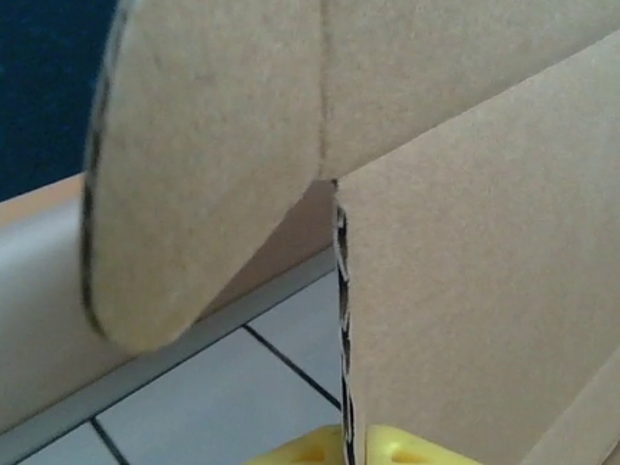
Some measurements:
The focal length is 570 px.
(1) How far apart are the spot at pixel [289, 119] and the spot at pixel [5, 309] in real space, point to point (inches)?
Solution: 10.7 in
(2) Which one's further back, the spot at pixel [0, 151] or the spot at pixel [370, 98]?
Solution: The spot at pixel [0, 151]
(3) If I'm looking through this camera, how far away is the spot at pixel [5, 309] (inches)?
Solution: 11.5 in
